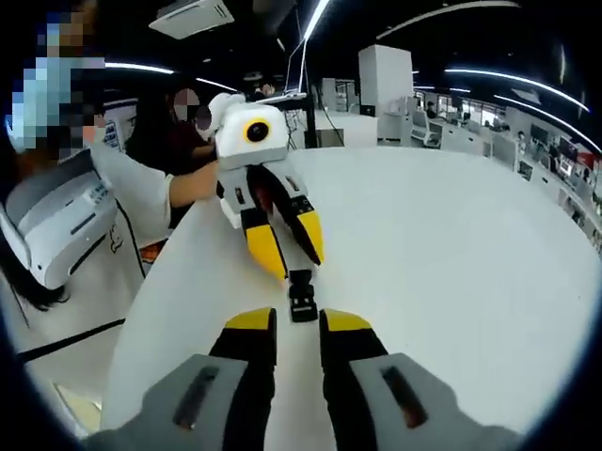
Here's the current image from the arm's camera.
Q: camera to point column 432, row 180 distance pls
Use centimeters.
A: 34.6 cm
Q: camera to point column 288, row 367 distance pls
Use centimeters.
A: 10.9 cm
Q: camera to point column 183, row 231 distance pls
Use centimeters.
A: 26.4 cm
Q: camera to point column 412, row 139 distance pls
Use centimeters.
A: 289.7 cm
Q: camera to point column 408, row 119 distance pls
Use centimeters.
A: 287.1 cm
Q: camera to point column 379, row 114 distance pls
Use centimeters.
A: 378.7 cm
